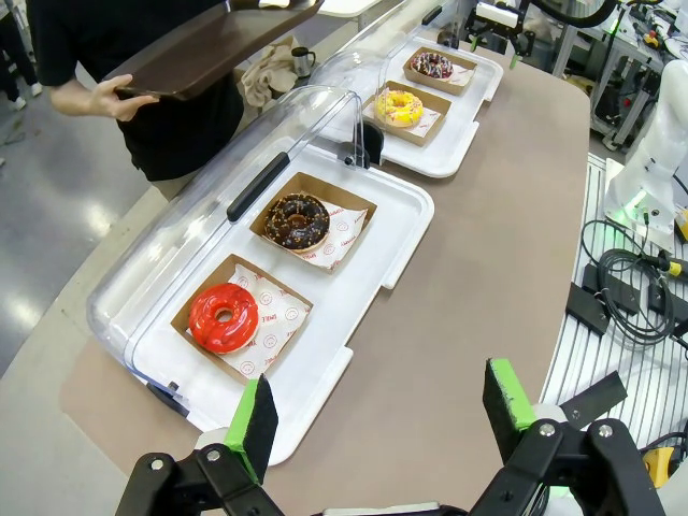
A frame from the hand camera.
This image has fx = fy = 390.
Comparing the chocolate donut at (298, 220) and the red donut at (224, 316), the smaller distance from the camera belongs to the red donut.
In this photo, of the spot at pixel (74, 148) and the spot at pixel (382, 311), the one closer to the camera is the spot at pixel (382, 311).
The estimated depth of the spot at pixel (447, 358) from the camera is 0.52 m.
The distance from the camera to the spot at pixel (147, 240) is 0.53 m.
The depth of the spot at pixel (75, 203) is 1.68 m.
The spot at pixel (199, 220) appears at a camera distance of 0.56 m.
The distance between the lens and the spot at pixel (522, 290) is 0.59 m.
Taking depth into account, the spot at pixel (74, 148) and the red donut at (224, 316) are 2.14 m apart.
